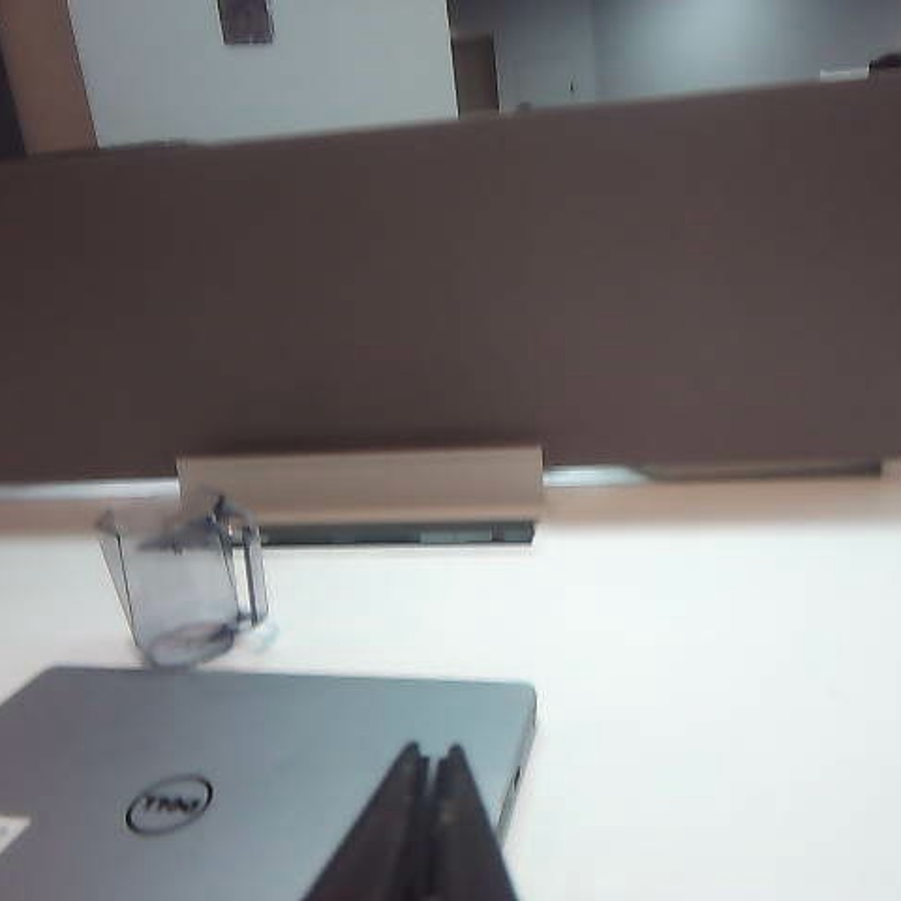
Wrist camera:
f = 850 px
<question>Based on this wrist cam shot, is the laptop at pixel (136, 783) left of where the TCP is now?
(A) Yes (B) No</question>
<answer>A</answer>
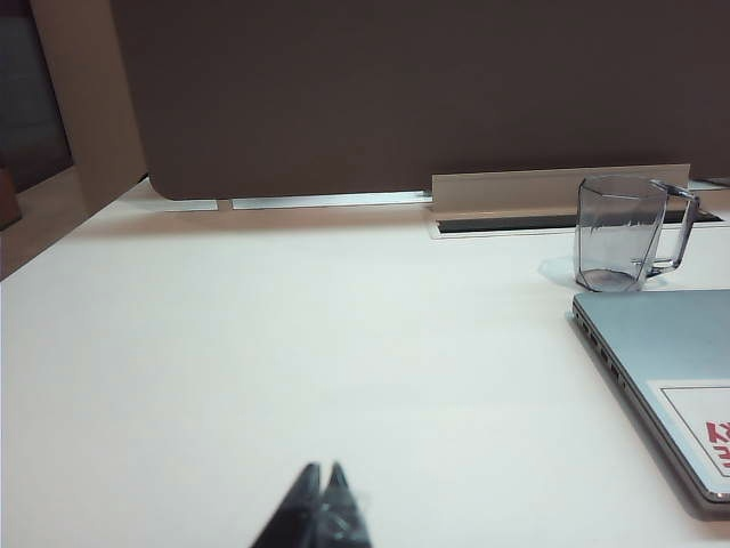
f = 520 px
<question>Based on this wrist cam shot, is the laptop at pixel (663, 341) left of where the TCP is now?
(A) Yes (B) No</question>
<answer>B</answer>
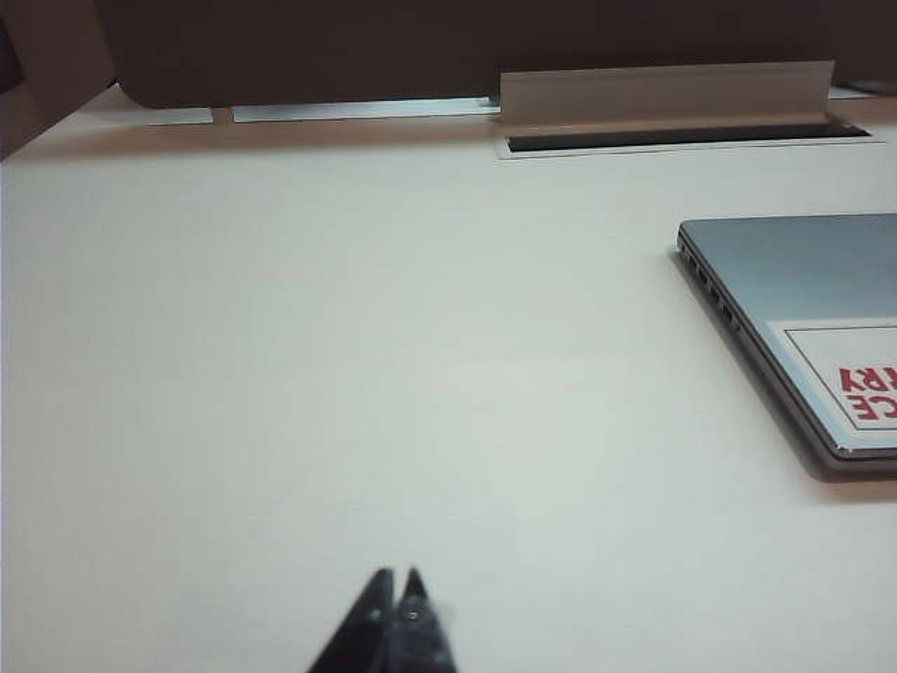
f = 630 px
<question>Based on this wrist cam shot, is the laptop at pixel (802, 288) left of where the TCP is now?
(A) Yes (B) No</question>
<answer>B</answer>
